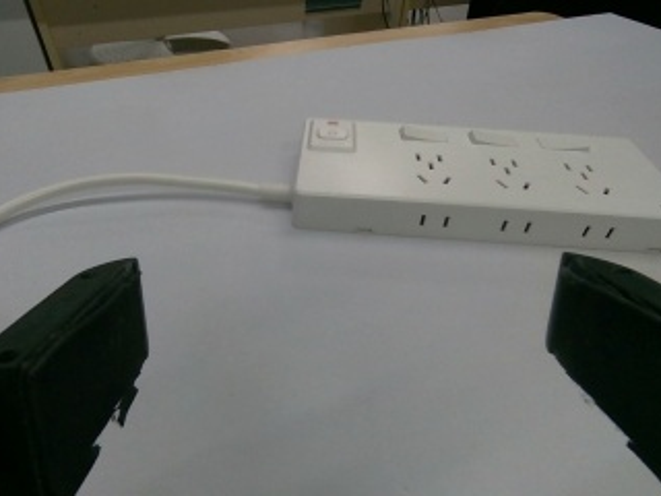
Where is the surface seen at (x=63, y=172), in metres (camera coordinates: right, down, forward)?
(-0.172, -0.049, 0.276)

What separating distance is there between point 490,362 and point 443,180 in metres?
0.104

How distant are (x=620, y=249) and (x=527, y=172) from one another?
64 mm

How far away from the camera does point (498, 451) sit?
167 millimetres

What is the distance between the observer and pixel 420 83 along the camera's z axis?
412 mm

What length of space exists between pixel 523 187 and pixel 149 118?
0.265 meters

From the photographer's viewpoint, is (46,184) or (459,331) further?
(46,184)

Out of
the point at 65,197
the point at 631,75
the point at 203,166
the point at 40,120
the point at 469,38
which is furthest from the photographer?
the point at 469,38

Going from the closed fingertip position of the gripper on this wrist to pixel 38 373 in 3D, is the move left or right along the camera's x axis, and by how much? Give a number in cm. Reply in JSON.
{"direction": "left", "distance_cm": 4.0}

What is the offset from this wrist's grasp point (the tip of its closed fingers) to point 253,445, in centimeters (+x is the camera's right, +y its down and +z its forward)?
(-3.0, 6.4, 4.7)

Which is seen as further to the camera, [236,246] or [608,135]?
[608,135]

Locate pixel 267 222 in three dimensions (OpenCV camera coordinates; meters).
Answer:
(-0.036, -0.015, 0.254)

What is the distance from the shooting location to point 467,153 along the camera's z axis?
276mm

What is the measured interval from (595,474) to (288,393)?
0.373 ft

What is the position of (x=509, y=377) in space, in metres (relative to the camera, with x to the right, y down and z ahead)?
(0.074, 0.054, 0.191)

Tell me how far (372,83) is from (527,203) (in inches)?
8.51

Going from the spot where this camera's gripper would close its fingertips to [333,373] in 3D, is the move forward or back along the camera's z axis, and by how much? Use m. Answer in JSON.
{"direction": "forward", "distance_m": 0.072}

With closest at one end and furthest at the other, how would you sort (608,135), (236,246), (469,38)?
(236,246) < (608,135) < (469,38)

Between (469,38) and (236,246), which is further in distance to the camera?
(469,38)

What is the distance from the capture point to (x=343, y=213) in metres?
0.245

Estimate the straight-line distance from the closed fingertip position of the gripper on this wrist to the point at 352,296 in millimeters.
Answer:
105

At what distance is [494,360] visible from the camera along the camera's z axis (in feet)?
0.646

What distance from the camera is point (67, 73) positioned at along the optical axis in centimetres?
43.1

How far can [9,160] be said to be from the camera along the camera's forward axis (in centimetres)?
28.2

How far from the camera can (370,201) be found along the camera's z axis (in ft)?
0.785

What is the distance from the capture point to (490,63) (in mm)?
458

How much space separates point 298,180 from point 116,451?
0.153 m
